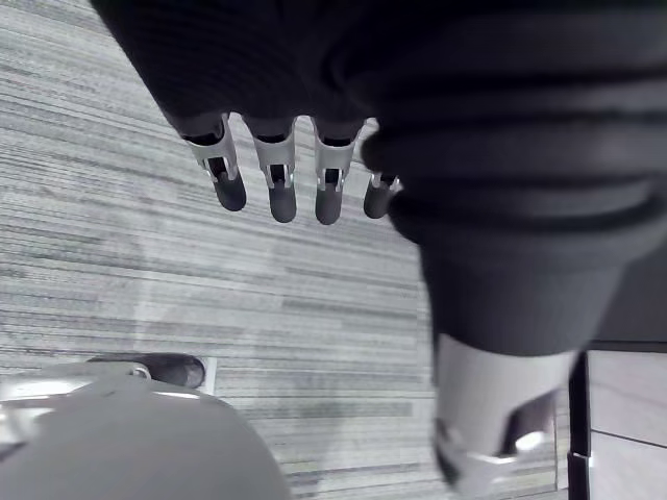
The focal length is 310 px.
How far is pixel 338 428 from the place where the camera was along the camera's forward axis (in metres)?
0.657

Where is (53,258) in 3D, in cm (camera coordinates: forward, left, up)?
(49.5, 45.5, -0.2)

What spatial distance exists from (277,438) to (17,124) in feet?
2.291

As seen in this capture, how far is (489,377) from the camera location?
0.078 m

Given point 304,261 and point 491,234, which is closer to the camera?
point 491,234

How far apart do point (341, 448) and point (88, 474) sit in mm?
579

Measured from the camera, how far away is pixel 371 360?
70.8cm

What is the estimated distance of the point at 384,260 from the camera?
755 millimetres

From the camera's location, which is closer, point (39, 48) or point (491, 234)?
point (491, 234)

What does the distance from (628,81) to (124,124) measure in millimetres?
702

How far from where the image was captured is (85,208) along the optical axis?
0.521m

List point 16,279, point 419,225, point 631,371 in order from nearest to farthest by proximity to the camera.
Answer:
point 419,225 < point 16,279 < point 631,371

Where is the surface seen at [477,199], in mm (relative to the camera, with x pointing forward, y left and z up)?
(61, -27, 11)

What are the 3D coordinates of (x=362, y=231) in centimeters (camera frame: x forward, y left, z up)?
(73.9, -5.1, 6.2)

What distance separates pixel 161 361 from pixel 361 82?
59.6 cm

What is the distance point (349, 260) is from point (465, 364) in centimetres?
63.6

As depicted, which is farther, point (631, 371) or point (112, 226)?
point (631, 371)

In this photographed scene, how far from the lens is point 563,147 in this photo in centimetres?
5.1

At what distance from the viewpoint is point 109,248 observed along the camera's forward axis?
0.528 m

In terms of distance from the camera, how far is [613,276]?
0.206 ft

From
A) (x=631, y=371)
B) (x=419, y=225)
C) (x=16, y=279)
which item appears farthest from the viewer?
(x=631, y=371)

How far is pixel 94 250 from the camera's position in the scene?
0.519 metres

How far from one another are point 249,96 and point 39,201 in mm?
620
